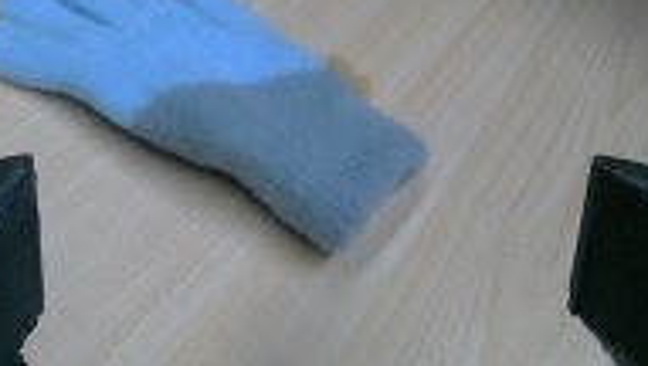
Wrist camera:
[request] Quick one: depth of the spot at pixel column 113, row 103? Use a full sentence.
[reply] The depth of the spot at pixel column 113, row 103 is 7.7 inches.
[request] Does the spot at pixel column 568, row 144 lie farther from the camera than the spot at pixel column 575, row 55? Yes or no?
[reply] no
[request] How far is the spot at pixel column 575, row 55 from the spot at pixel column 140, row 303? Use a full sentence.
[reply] Going straight from the spot at pixel column 575, row 55 to the spot at pixel column 140, row 303 covers 8.7 inches.
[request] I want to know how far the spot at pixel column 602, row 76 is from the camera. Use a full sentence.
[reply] The spot at pixel column 602, row 76 sits 12.3 inches from the camera.
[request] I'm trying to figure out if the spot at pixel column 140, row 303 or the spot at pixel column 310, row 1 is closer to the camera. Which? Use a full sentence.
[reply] Between the spot at pixel column 310, row 1 and the spot at pixel column 140, row 303, the nearer to the camera turns out to be the spot at pixel column 140, row 303.
